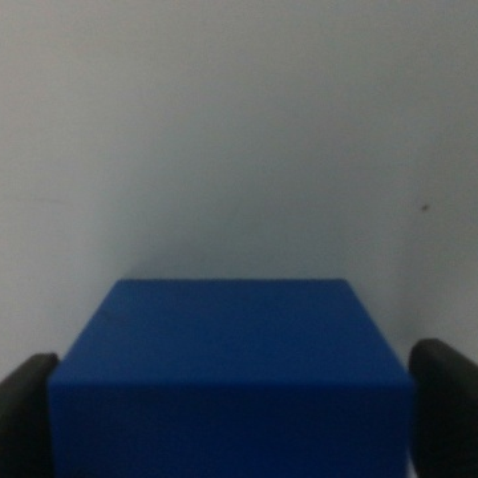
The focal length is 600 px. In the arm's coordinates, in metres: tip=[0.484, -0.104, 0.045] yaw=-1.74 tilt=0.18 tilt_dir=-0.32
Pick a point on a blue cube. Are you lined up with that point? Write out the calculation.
Blue cube: at (226, 379)
Spot straight below the gripper: (241, 395)
Error right in the image ≈ -0.004 m
Error up in the image ≈ 0.016 m
Image right, in the arm's axes = (cos(yaw), sin(yaw)) = (cos(-1.74), sin(-1.74)) = (-0.168, -0.986)
Image up, in the arm's axes = (-sin(yaw), cos(yaw)) = (0.986, -0.168)
Move = error right * image right + error up * image up = -0.004 * (-0.168, -0.986) + 0.016 * (0.986, -0.168) = (0.016, 0.001) m
Target = tip + move = (0.484, -0.104) + (0.016, 0.001) = (0.500, -0.103) m
Length of the move = sqrt(0.016^2 + 0.001^2) = 0.016 m
Lined up (within 0.02 m)? 0.016 < 0.02, so yes
